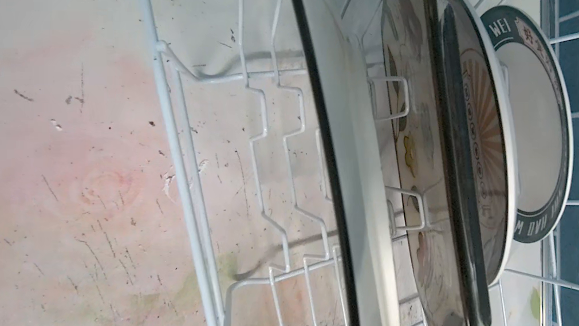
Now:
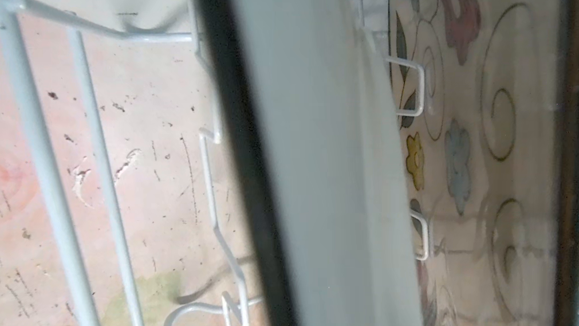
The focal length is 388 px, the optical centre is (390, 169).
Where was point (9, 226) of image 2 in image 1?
[122, 215]
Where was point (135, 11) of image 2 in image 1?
[204, 63]
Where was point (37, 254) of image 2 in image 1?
[139, 237]
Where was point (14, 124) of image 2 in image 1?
[127, 144]
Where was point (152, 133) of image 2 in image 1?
[215, 147]
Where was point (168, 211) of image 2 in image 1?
[227, 206]
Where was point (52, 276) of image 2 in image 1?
[148, 254]
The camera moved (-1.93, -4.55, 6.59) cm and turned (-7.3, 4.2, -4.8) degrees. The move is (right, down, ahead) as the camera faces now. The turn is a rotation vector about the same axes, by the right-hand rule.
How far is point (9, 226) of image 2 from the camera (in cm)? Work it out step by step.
In image 1: (122, 215)
Lens distortion: small
Corrected for the turn = (122, 215) rotated by (7.3, -4.2, 4.8) degrees = (78, 142)
Disparity in y = 142 - 226 = -84 px
Pixels from centre = 142 - 169 = -27 px
Depth = (focal length * move down - pixels from centre * move ahead) / disparity = (388 * (-4.55) - (-27) * 6.59) / (-84) = (-1765.4 - (-177.93)) / (-84) = -1587.47 / (-84) = 18.9 cm
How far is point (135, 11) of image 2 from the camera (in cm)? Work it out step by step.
In image 1: (204, 63)
Lens distortion: small, but non-square pixels can throw off triangulation
Depth ≈ 20.3 cm
